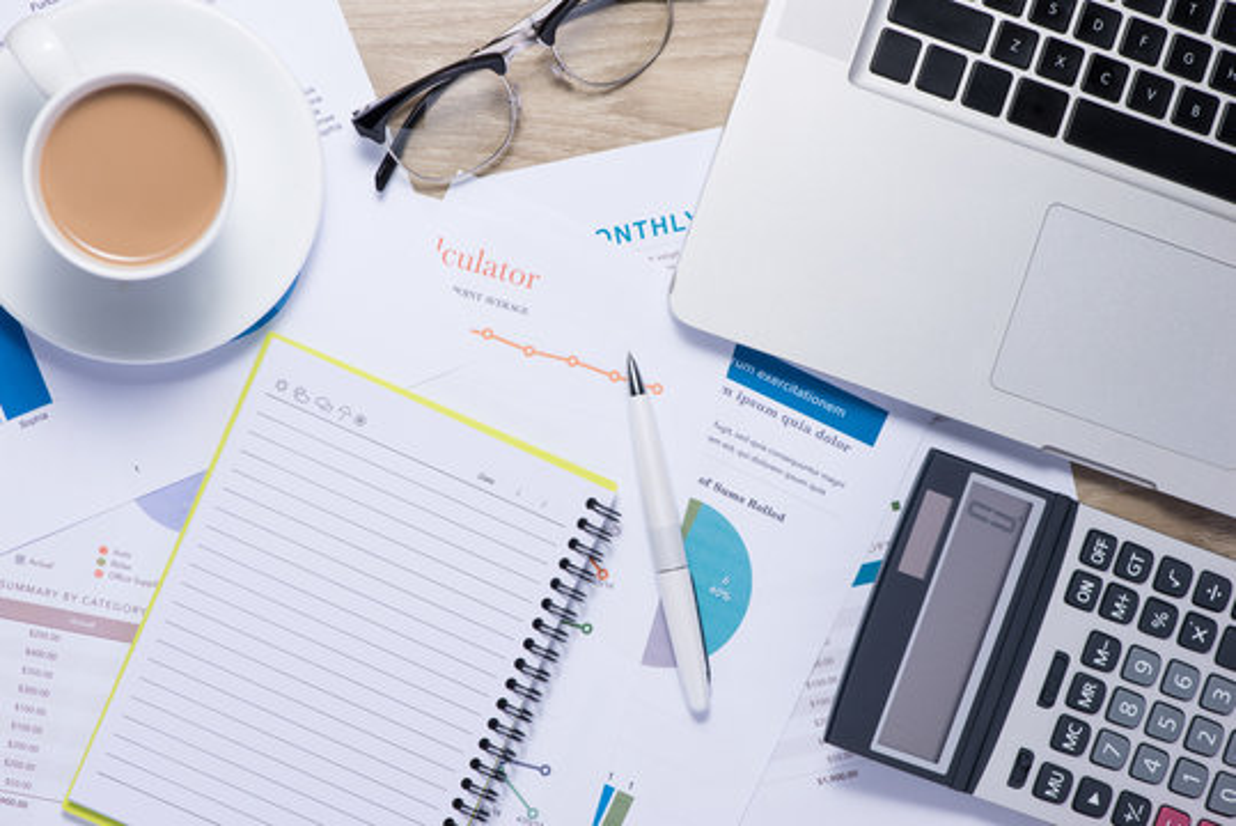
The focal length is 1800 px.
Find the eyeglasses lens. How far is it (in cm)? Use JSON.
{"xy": [455, 127], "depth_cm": 70.3}
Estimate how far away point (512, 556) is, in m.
0.70
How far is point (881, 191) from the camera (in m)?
0.68
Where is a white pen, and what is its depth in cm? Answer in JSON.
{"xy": [668, 542], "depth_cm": 70.2}
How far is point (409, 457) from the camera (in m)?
0.70
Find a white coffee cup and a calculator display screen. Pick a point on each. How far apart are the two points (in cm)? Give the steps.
White coffee cup: pixel (120, 164), depth ≈ 64.8 cm
Calculator display screen: pixel (957, 622), depth ≈ 68.5 cm
Gap in the image plane ≈ 35.2 cm
Depth gap = 68.5 − 64.8 = 3.7 cm
Total distance = √(gap in the image plane² + depth gap²) = √(35.2² + 3.7²) = 35.4 cm
